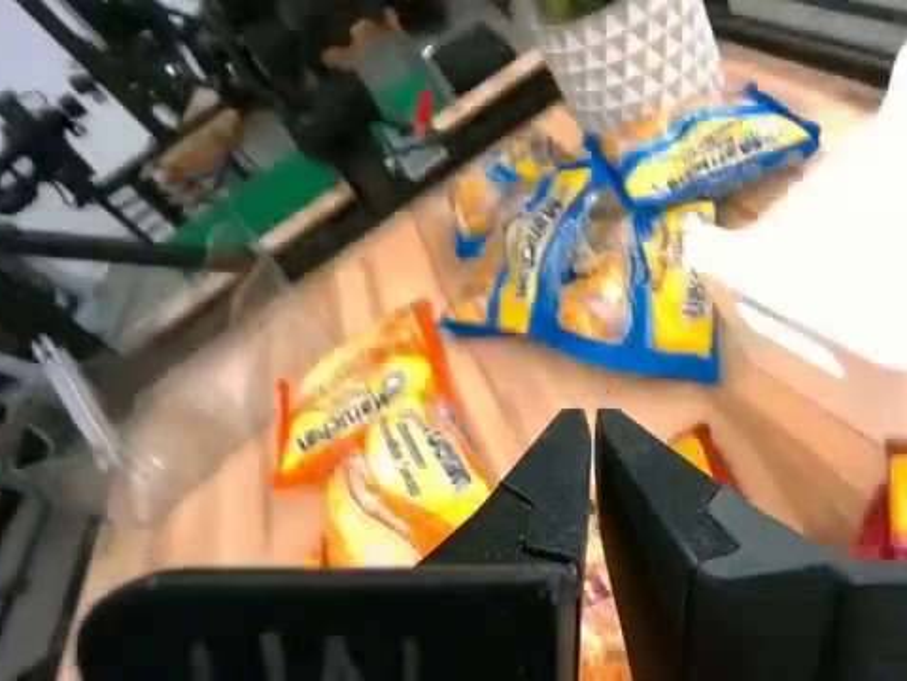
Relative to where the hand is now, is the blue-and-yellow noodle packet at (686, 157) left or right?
right
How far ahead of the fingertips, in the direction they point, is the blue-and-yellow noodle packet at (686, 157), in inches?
13.8 inches
